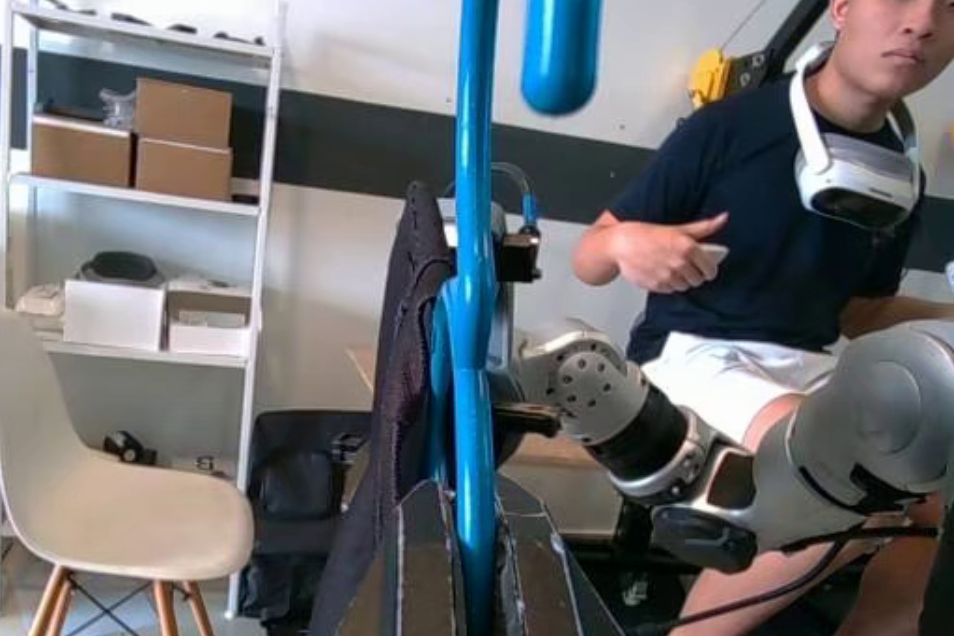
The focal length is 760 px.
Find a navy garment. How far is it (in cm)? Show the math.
Position in the image: (794, 269)
Edges: (655, 157), (825, 348)
Size in pixels = sqrt((825 - 655)^2 + (348 - 157)^2) = 256 px
Real size ≈ 35.5 cm
Depth = focal length * real size / size in pixels = 760 * 35.5 / 256 = 105.4 cm
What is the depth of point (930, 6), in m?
0.884
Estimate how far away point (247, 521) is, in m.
1.315
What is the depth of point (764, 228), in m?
0.994
